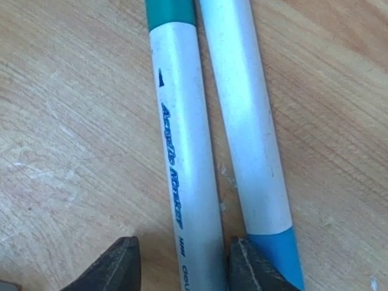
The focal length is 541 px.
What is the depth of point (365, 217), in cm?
15.1
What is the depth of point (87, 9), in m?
0.149
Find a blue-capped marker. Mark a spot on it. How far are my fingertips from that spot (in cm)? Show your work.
Where the fingertips would meet: pixel (181, 253), depth ≈ 14.9 cm
Blue-capped marker: pixel (239, 119), depth ≈ 14.1 cm
Ahead = object depth - fingertip depth = 14.1 - 14.9 = -0.8 cm
Right of the fingertips ≈ 1.5 cm
Down from the fingertips ≈ -3.6 cm
Total distance = √(ahead² + right² + down²) = √((-0.8)² + 1.5² + (-3.6)²) = 4.0 cm
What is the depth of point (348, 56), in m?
0.148
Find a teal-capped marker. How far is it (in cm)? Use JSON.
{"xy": [176, 144], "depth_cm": 14.1}
